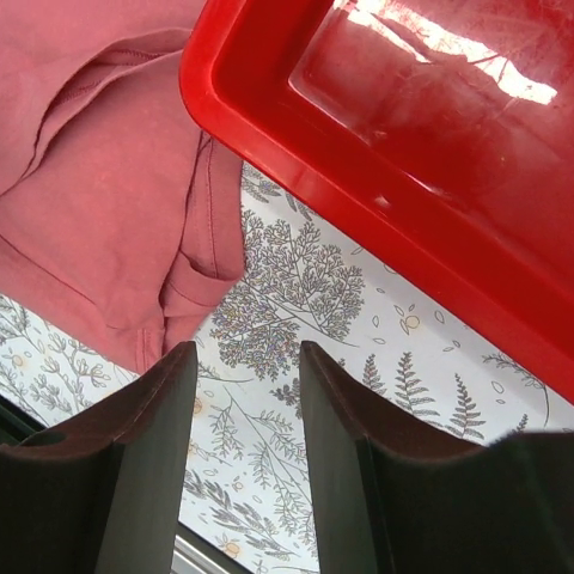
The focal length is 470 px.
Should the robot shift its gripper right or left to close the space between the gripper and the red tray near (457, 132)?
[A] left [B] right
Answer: B
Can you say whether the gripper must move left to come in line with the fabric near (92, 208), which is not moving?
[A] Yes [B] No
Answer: A
